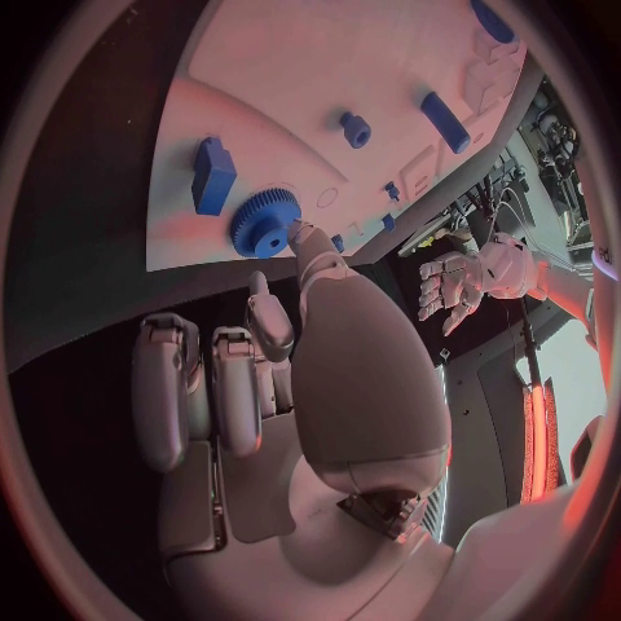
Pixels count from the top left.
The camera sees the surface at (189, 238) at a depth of 11 cm.
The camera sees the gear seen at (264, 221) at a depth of 12 cm.
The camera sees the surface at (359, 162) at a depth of 11 cm.
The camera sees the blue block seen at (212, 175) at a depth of 6 cm.
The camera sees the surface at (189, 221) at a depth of 10 cm.
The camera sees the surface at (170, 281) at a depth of 14 cm.
